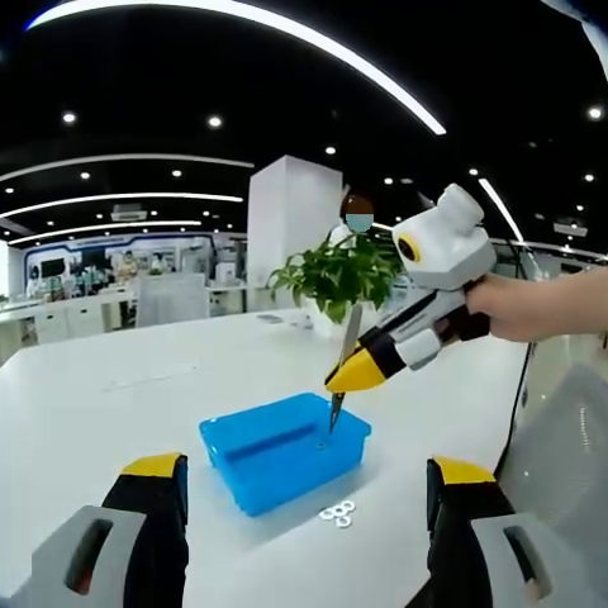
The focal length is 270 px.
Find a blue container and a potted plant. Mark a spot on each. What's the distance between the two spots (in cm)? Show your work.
Blue container: pixel (274, 450), depth ≈ 31.7 cm
Potted plant: pixel (336, 275), depth ≈ 73.2 cm
Offset in the image plane ≈ 32.9 cm
Depth offset = 73.2 − 31.7 = 41.5 cm
Straight-line distance = √(offset in the image plane² + depth offset²) = √(32.9² + 41.5²) = 53.0 cm
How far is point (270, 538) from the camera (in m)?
0.187
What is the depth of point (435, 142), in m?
2.278
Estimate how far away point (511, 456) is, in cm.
26.2
